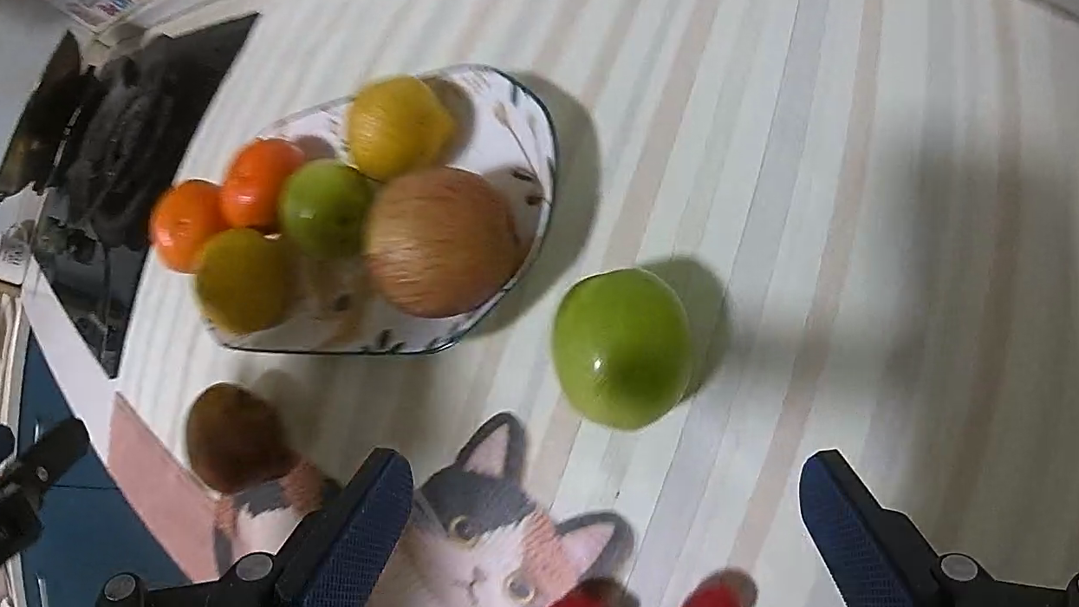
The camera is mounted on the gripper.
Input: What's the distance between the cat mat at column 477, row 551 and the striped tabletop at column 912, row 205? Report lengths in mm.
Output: 266 mm.
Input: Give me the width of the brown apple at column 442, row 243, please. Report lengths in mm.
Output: 66 mm.
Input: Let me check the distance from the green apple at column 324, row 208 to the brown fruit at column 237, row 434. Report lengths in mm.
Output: 143 mm.
